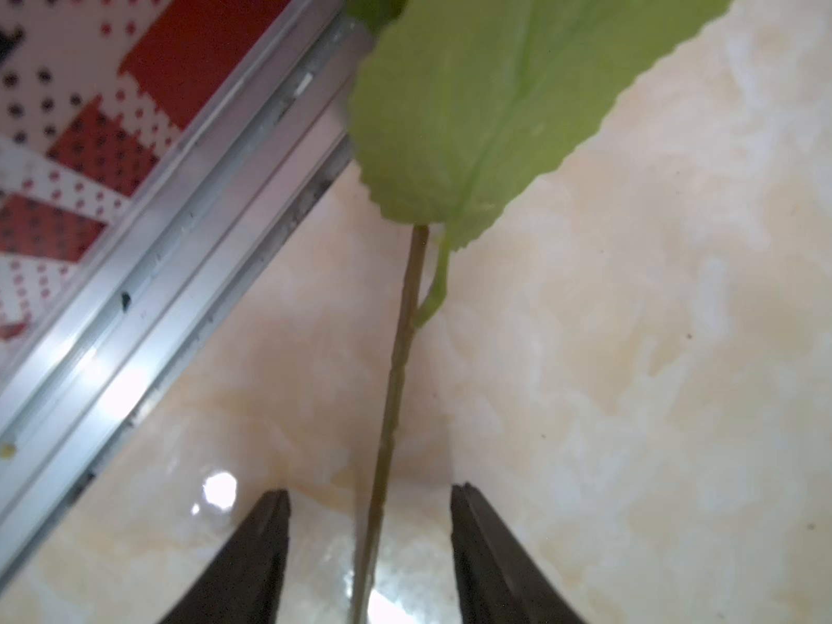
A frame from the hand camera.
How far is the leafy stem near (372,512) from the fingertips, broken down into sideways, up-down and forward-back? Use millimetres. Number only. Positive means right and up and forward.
1, -8, 4
